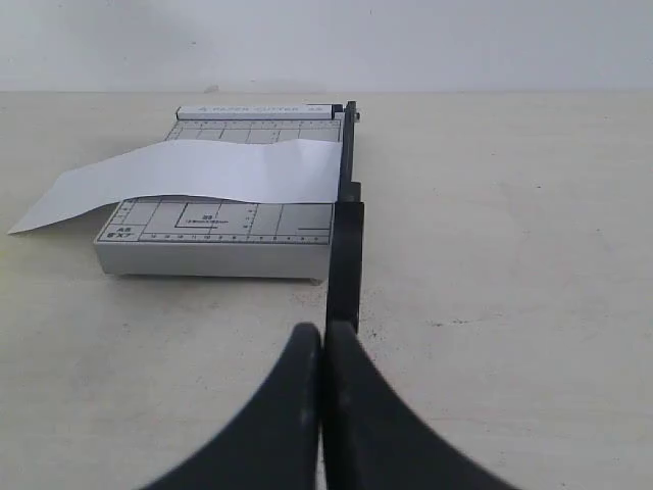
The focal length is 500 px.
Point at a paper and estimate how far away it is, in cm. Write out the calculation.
Pixel: (293, 170)
Endpoints: (47, 191), (339, 162)
Size in the image = √((339 − 47)² + (191 − 162)²) = 293 px
Real size ≈ 28.2 cm
Distance = focal length × real size ÷ size in the image = 500 × 28.2 ÷ 293 = 48.1 cm
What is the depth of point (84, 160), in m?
0.55
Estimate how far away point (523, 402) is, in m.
0.30
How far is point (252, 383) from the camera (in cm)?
31.4
